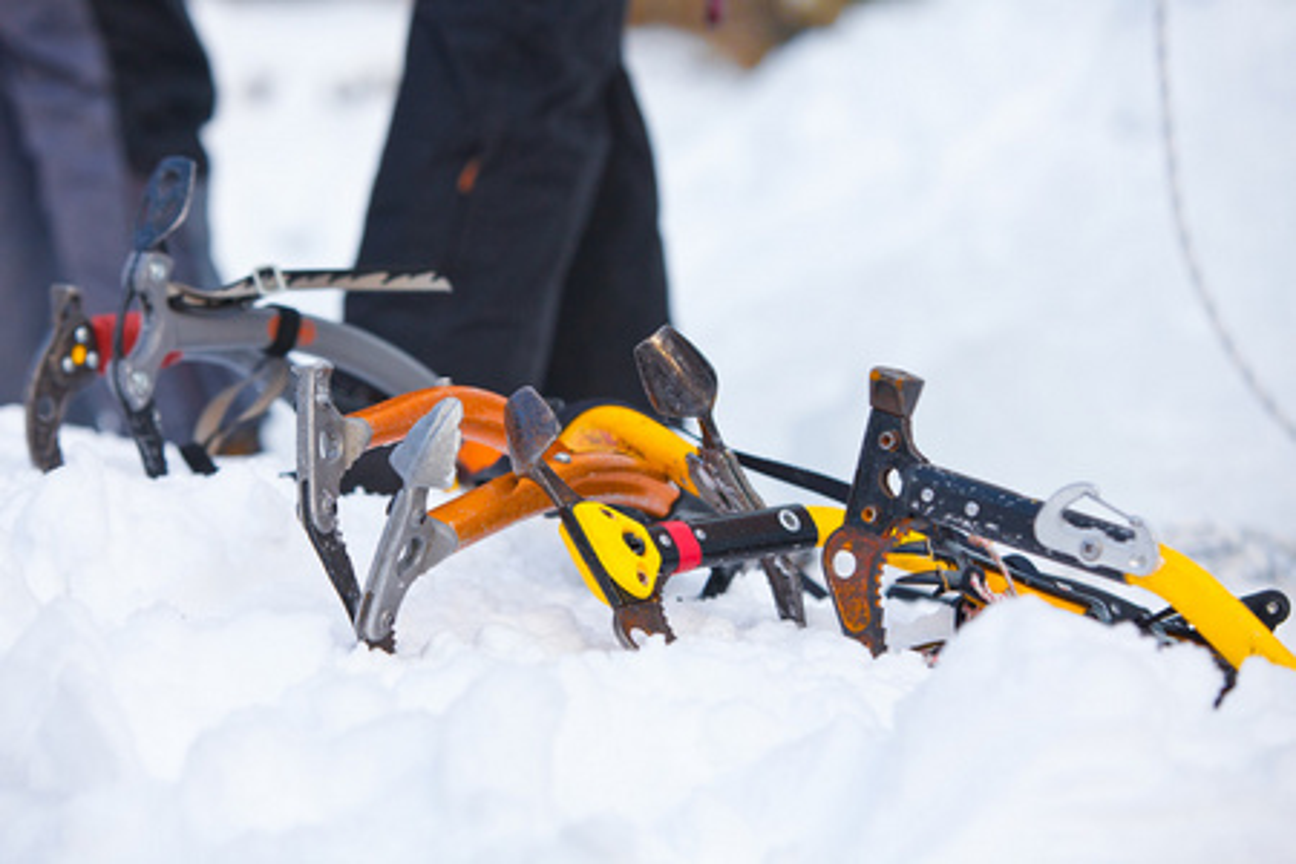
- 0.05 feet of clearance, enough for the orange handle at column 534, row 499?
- Nope.
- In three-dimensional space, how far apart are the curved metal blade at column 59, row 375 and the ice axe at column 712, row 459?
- 2 feet.
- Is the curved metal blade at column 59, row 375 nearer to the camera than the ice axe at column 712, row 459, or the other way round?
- The ice axe.
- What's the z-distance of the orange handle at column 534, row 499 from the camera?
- 6 feet.
